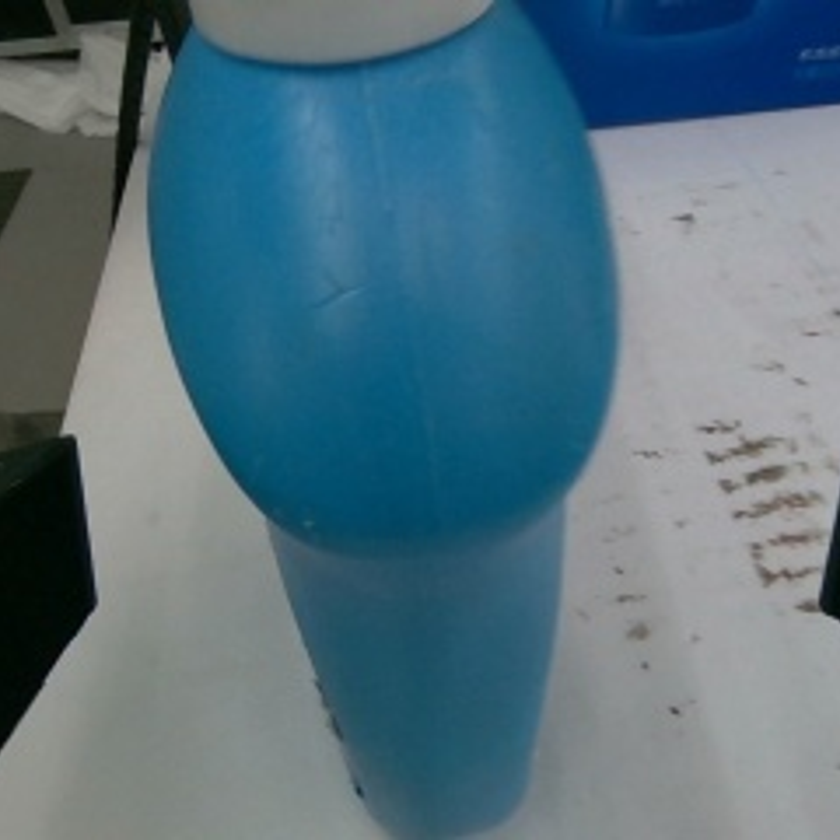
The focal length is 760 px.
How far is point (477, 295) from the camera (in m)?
0.070
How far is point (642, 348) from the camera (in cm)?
27.9
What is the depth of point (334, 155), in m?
0.070
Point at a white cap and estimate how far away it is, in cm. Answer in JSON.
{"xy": [299, 43], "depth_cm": 7.0}
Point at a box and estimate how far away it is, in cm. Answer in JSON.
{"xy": [666, 61], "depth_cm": 34.9}
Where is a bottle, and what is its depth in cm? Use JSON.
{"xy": [383, 246], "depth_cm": 6.9}
